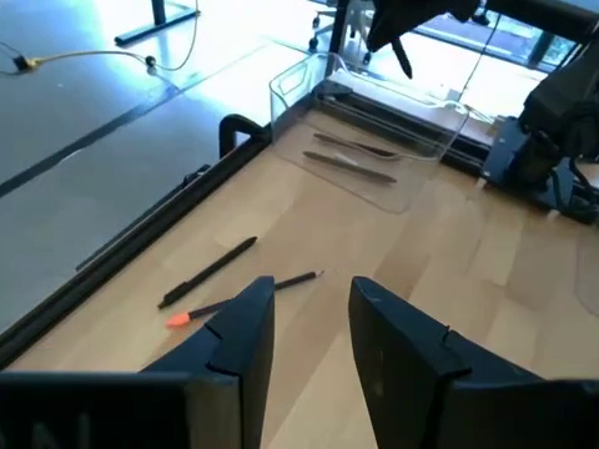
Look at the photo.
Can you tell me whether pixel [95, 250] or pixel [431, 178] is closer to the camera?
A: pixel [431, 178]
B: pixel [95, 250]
A
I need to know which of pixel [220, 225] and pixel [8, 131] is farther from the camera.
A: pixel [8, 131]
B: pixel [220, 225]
A
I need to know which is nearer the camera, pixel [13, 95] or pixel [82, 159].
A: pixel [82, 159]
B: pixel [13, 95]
A
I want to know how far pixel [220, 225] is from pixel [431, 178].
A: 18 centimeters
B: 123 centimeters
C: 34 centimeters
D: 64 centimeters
C
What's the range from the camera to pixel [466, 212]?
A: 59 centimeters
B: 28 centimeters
A
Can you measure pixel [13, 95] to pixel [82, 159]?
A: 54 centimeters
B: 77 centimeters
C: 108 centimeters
B
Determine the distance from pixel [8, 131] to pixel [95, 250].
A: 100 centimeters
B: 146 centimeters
A
